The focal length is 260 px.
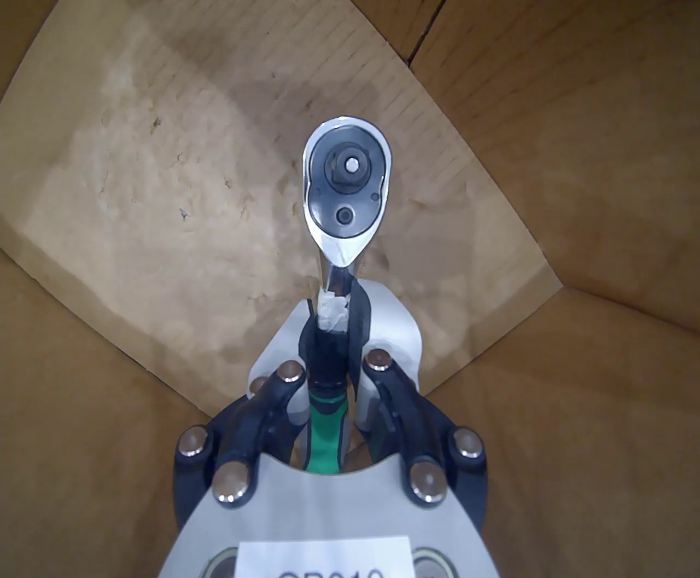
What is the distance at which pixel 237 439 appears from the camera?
67mm

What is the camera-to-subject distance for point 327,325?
4.82 inches

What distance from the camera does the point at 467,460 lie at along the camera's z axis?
65 millimetres

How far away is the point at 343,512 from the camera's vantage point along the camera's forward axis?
2.29 inches

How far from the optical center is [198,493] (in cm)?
6.5

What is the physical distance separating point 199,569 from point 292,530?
0.020m

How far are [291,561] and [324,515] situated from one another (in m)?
0.010

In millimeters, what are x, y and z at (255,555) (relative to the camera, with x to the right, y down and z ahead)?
(-18, 56, 52)

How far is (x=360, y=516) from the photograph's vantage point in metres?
0.057

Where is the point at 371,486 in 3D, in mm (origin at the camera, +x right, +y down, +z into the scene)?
(7, 47, 61)

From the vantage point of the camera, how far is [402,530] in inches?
2.20

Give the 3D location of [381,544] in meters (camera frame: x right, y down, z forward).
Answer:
(0.008, 0.055, 0.054)

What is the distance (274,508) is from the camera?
2.30 inches

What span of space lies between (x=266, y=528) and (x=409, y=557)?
0.031 m

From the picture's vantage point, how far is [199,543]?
5.4 centimetres
